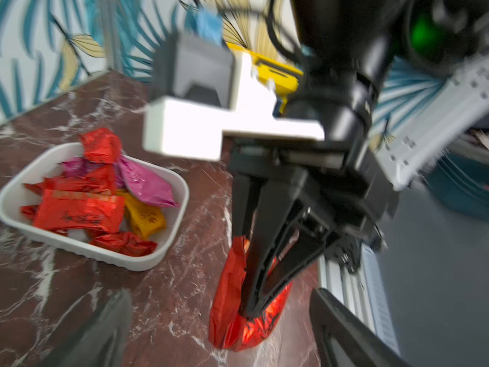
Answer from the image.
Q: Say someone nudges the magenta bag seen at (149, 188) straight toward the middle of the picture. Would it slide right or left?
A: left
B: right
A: B: right
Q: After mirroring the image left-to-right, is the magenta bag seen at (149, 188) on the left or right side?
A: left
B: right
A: B: right
